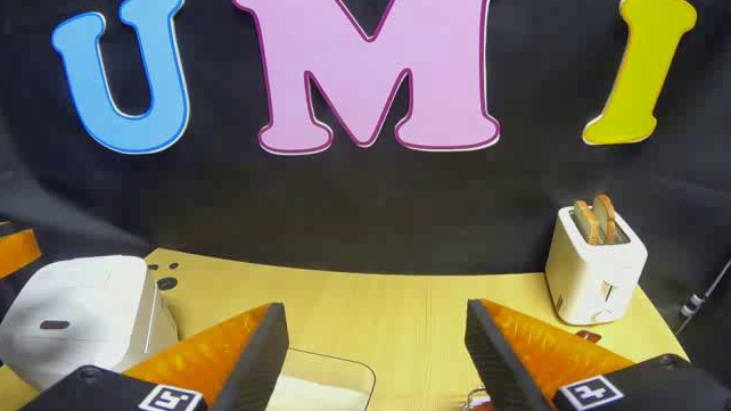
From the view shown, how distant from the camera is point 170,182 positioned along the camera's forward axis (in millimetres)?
511

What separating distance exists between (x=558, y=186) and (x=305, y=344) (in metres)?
0.42

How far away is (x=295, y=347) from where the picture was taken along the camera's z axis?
0.40 meters

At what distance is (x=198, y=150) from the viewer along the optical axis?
1.554ft

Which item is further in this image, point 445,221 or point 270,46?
point 445,221

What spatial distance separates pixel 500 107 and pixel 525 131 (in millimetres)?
53

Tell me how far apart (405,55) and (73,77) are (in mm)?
453

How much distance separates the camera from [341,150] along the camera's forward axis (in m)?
0.47

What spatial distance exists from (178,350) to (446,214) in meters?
0.45

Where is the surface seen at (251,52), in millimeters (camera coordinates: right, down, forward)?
(-136, -199, 377)

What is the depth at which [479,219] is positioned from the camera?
1.682 feet

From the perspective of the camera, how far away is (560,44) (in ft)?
1.18

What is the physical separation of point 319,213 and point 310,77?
22.5 centimetres

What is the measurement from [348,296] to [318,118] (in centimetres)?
27.0

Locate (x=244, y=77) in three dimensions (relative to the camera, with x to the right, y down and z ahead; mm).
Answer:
(-149, -173, 401)

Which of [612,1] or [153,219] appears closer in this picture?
[612,1]

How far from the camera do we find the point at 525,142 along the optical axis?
44.0 cm

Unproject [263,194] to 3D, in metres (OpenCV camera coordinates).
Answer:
(-0.149, -0.016, 0.521)

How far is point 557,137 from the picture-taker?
434mm

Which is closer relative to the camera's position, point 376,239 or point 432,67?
point 432,67

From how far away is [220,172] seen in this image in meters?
0.50
